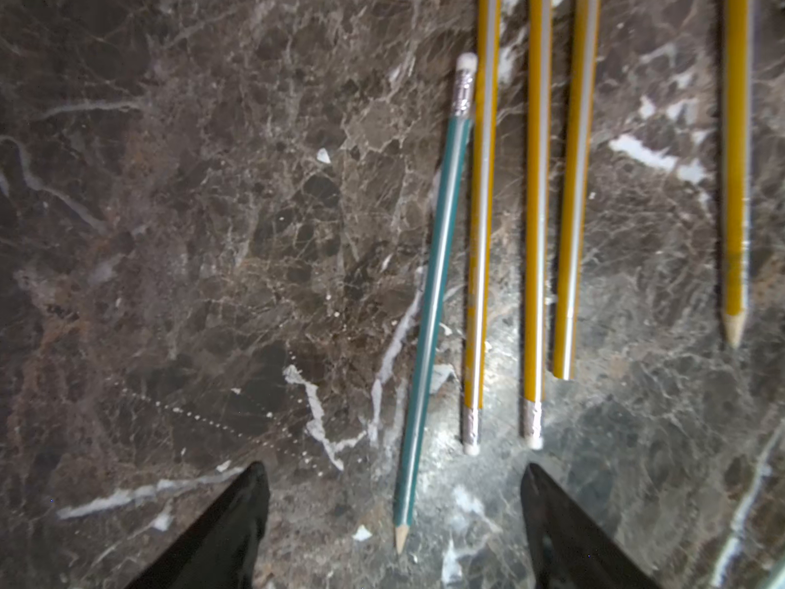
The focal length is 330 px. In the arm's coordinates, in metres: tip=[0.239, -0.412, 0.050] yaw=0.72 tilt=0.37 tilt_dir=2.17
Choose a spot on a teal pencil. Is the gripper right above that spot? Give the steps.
Teal pencil: pixel (460, 117)
Going straight down, the gripper lands at: (388, 414)
Offset right in the picture ≈ 0.026 m
Offset up in the picture ≈ 0.106 m
Picture right, in the arm's axes = (cos(yaw), sin(yaw)) = (cos(0.72), sin(0.72)) = (0.752, 0.659)
Picture up, in the arm's axes = (-sin(yaw), cos(yaw)) = (-0.659, 0.752)
Move = offset right × picture right + offset up × picture up = 0.026 × (0.752, 0.659) + 0.106 × (-0.659, 0.752) = (-0.050, 0.097) m
Goal = tip + move = (0.239, -0.412) + (-0.050, 0.097) = (0.189, -0.315) m
Length of the move = √((-0.050)² + 0.097²) = 0.109 m
Lined up (within 0.02 m)? 0.109 ≥ 0.02, so no
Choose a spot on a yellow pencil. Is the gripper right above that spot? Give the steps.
Yellow pencil: pixel (565, 328)
Going straight down, the gripper lands at: (388, 414)
Offset right in the picture ≈ 0.069 m
Offset up in the picture ≈ 0.034 m
Picture right, in the arm's axes = (cos(yaw), sin(yaw)) = (cos(0.72), sin(0.72)) = (0.752, 0.659)
Picture up, in the arm's axes = (-sin(yaw), cos(yaw)) = (-0.659, 0.752)
Move = offset right × picture right + offset up × picture up = 0.069 × (0.752, 0.659) + 0.034 × (-0.659, 0.752) = (0.029, 0.071) m
Goal = tip + move = (0.239, -0.412) + (0.029, 0.071) = (0.268, -0.341) m
Length of the move = √(0.029² + 0.071²) = 0.077 m
Lined up (within 0.02 m)? 0.077 ≥ 0.02, so no
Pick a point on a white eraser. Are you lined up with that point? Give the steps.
White eraser: pixel (467, 62)
Going straight down, the gripper lands at: (388, 414)
Offset right in the picture ≈ 0.029 m
Offset up in the picture ≈ 0.124 m
Picture right, in the arm's axes = (cos(yaw), sin(yaw)) = (cos(0.72), sin(0.72)) = (0.752, 0.659)
Picture up, in the arm's axes = (-sin(yaw), cos(yaw)) = (-0.659, 0.752)
Move = offset right × picture right + offset up × picture up = 0.029 × (0.752, 0.659) + 0.124 × (-0.659, 0.752) = (-0.060, 0.112) m
Goal = tip + move = (0.239, -0.412) + (-0.060, 0.112) = (0.179, -0.300) m
Length of the move = √((-0.060)² + 0.112²) = 0.127 m
Lined up (within 0.02 m)? 0.127 ≥ 0.02, so no
